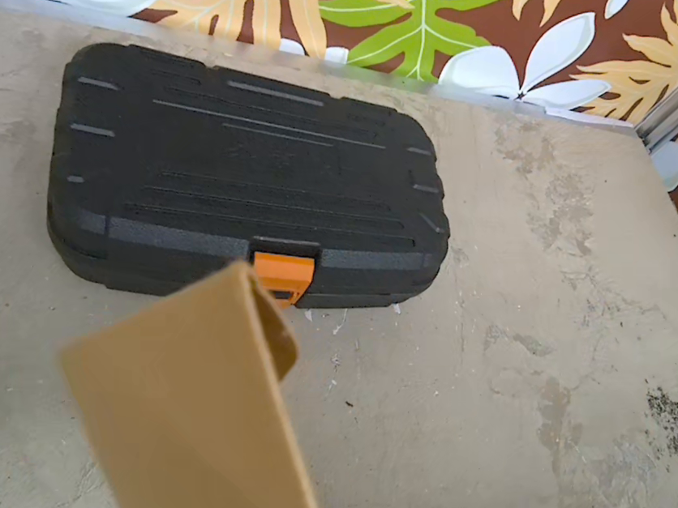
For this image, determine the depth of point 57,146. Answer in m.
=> ~0.308 m
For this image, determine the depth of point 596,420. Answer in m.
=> ~0.414 m
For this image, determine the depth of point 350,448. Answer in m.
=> ~0.339 m
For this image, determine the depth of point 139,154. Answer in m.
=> ~0.312 m
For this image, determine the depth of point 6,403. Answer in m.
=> ~0.294 m
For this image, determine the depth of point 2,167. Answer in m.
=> ~0.354 m
